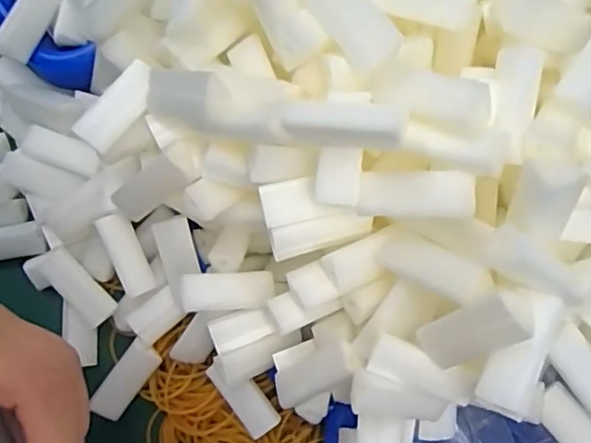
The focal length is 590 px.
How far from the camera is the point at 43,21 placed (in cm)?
33.5

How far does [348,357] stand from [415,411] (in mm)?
40

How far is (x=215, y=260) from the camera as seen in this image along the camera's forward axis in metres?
0.289

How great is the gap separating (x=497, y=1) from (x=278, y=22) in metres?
0.093

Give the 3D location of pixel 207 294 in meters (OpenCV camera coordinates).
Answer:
(-0.042, 0.035, 0.280)

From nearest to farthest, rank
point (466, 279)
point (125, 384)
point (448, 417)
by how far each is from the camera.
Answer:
point (466, 279)
point (448, 417)
point (125, 384)

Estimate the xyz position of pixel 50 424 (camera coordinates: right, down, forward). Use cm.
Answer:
(-8.2, 6.8, 19.5)

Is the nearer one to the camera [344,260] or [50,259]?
[344,260]

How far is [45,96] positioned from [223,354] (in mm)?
173

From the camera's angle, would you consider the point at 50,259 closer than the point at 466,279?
No

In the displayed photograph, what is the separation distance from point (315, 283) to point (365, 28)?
0.108 meters

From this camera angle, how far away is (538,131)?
0.232 meters

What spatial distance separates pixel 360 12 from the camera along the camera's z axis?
0.771ft

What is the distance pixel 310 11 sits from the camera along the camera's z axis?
241 millimetres

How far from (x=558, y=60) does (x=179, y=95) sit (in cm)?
16.0

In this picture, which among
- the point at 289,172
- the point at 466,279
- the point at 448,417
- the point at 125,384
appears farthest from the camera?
the point at 125,384

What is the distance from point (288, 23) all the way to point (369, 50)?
0.111ft

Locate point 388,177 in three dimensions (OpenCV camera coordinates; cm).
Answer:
(3.7, -1.7, 23.3)

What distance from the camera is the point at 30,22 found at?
332 mm

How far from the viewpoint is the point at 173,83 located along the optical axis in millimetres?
248

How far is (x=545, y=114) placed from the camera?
0.238 metres

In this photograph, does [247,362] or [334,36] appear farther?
[247,362]

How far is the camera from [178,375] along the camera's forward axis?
326mm
